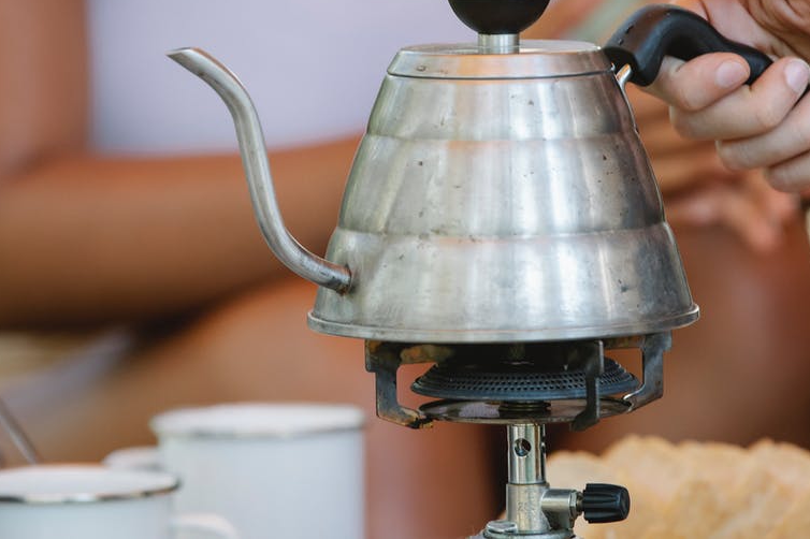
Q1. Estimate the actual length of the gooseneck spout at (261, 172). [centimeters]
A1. 9.8

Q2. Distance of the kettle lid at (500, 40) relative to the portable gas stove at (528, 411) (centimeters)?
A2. 13.3

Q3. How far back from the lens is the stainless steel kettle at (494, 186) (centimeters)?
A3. 81.7

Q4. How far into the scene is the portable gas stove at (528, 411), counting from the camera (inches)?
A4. 33.4

